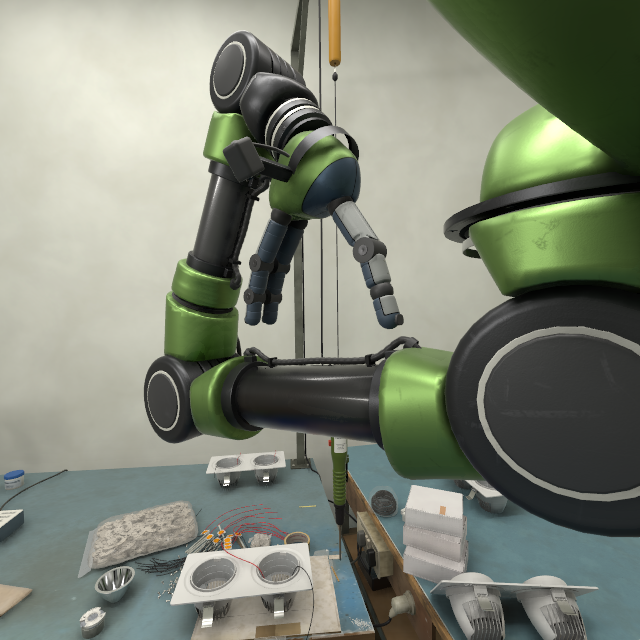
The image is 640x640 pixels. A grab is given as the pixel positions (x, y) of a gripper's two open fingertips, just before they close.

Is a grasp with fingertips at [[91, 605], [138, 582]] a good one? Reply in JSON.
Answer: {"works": true}

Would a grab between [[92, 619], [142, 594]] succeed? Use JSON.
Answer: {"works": false, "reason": "slips"}

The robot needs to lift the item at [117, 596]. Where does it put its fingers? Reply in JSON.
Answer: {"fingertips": [[90, 602], [139, 583]]}

